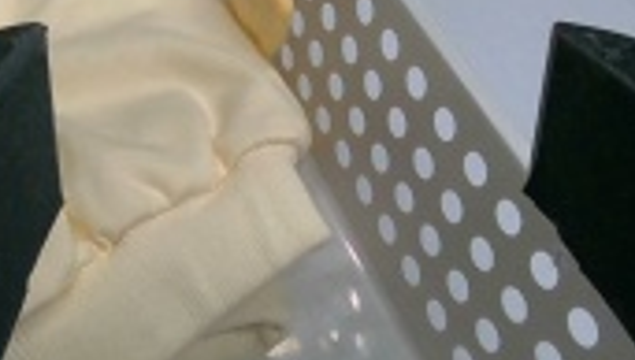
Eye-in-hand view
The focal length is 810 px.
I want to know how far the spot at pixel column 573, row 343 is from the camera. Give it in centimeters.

18.5 centimeters

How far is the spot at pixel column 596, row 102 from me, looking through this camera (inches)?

3.9 inches

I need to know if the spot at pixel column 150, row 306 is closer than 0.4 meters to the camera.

yes

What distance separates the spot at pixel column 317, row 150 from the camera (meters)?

0.274 meters

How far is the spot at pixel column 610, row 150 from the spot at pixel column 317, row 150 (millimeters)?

181 millimeters

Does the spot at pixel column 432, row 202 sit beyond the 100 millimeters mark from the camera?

yes

